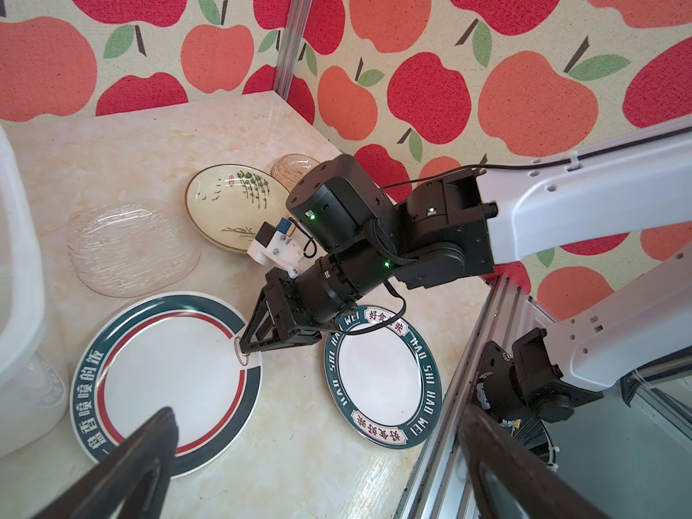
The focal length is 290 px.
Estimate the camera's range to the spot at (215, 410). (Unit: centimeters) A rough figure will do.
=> Roughly 31 cm from the viewpoint.
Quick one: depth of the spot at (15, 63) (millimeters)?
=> Roughly 355 mm from the viewpoint.
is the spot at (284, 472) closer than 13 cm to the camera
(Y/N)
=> N
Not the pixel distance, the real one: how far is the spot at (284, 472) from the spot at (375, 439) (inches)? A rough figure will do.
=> I'd say 4 in.
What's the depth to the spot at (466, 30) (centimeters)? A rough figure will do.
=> The camera is 54 cm from the spot at (466, 30).
